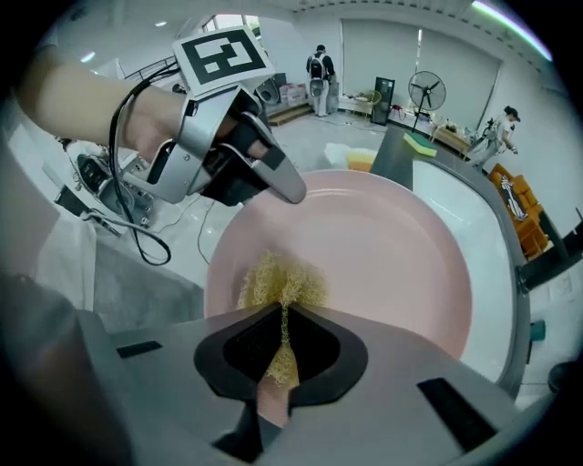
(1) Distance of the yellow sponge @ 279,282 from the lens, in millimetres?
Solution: Somewhere near 114 mm.
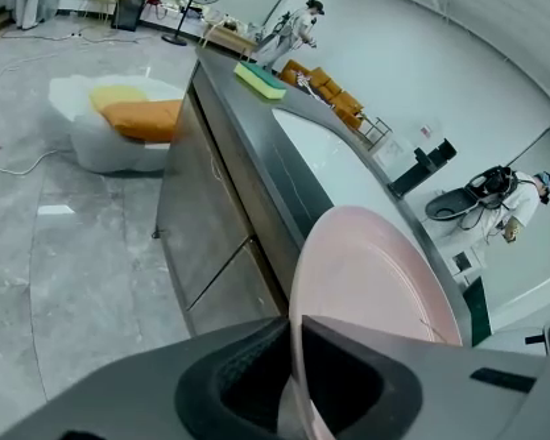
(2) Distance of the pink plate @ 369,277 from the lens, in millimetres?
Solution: Somewhere near 160 mm.
